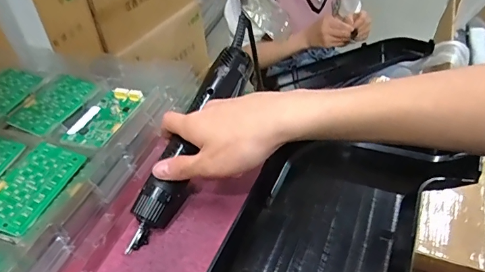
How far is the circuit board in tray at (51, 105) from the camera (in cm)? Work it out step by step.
Opposite edges: (20, 130), (84, 79)
True size ≈ 8.9 cm
Size in the image = √((84 − 20)² + (130 − 79)²) = 82 px
Focal length ≈ 410 px
Distance = focal length × true size ÷ size in the image = 410 × 8.9 ÷ 82 = 44.5 cm
